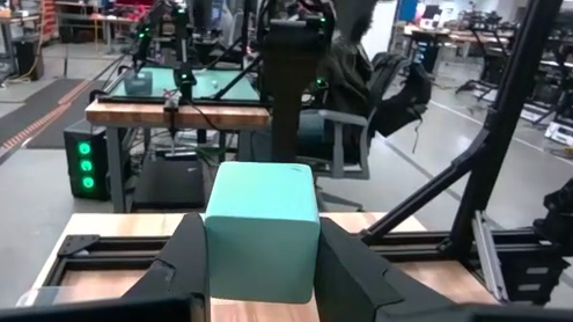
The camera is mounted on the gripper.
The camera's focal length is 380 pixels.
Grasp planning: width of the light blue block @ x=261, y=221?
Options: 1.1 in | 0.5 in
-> 1.1 in
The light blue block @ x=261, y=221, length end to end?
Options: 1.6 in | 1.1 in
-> 1.6 in
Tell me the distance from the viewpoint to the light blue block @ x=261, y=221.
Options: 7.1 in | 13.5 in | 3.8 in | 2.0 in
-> 3.8 in
